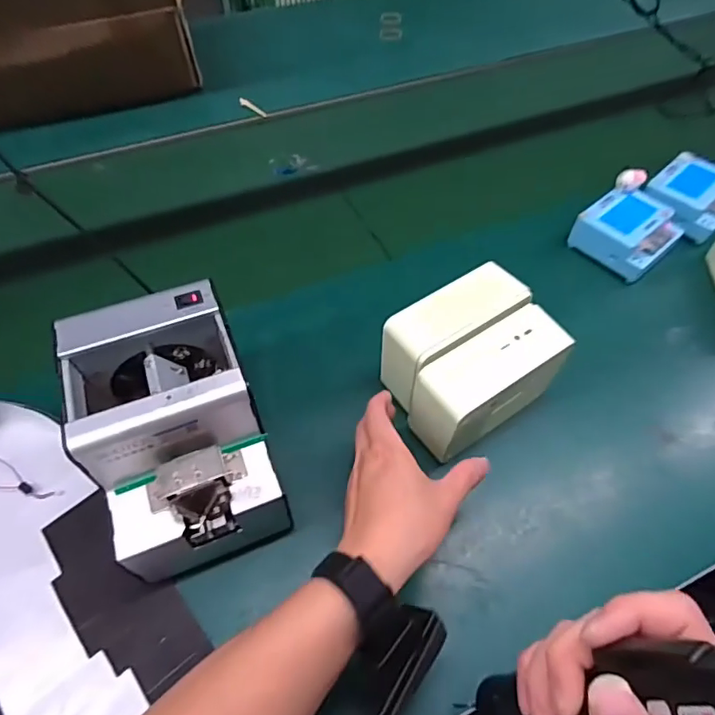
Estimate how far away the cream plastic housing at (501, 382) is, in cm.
46.6
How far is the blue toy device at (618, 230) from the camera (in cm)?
64.5
